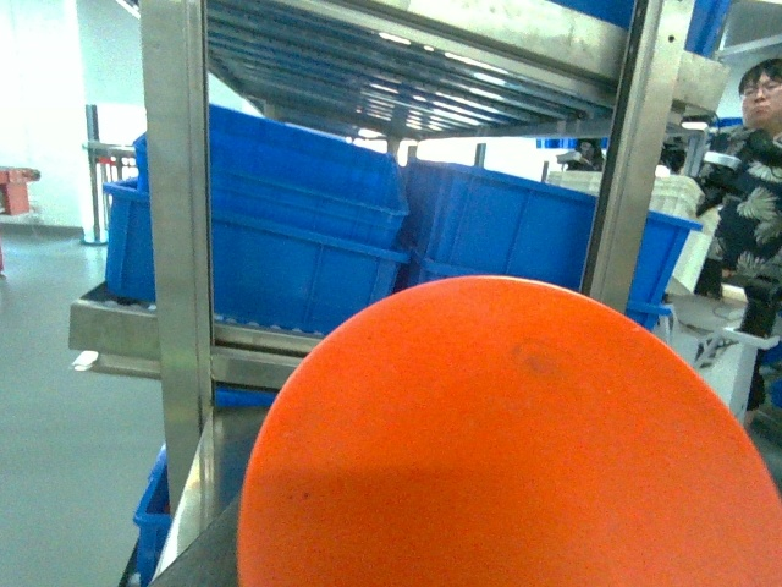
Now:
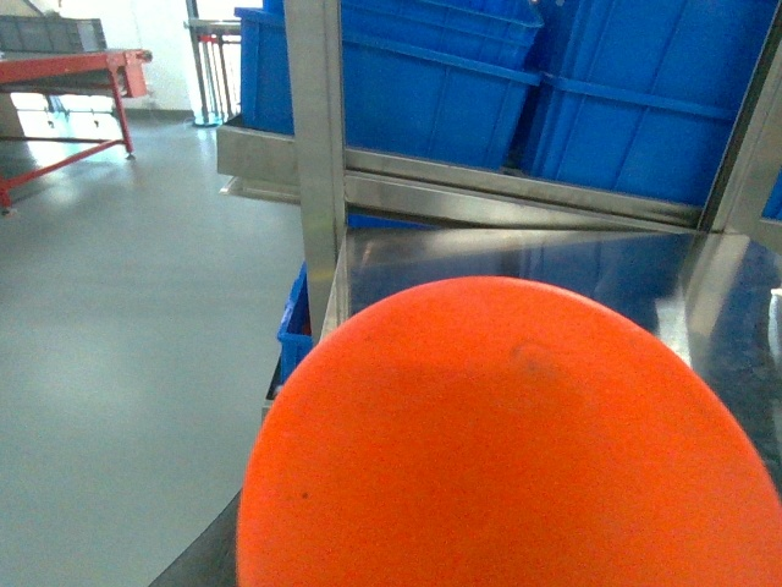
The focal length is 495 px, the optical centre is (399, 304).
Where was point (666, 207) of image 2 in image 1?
hidden
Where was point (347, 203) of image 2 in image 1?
[214, 381]
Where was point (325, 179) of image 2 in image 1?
[189, 358]
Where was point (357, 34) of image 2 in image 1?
[232, 214]
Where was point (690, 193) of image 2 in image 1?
hidden
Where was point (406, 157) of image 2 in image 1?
[278, 331]
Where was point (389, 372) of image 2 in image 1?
moved
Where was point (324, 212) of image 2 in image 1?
[187, 391]
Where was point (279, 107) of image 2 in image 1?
[147, 277]
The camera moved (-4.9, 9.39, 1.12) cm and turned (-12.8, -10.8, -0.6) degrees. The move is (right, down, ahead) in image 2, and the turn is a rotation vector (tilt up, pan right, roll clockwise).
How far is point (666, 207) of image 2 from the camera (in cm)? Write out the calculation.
Match in image 1: hidden, so can't triangulate
Depth: about 78.6 cm
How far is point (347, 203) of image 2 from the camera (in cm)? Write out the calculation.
Match in image 1: (214, 381)
Lens distortion: small
With the camera's turn undone = (214, 381) rotated by (12.8, 10.8, 0.6) degrees = (316, 267)
Disparity in y = 267 - 203 = 64 px
Pixels from centre = 267 - 304 = -37 px
Depth = (focal length * move down - pixels from centre * move ahead) / disparity = (495 * 9.39 - (-37) * 1.12) / 64 = (4648.05 - (-41.44)) / 64 = 4689.49 / 64 = 73.3 cm
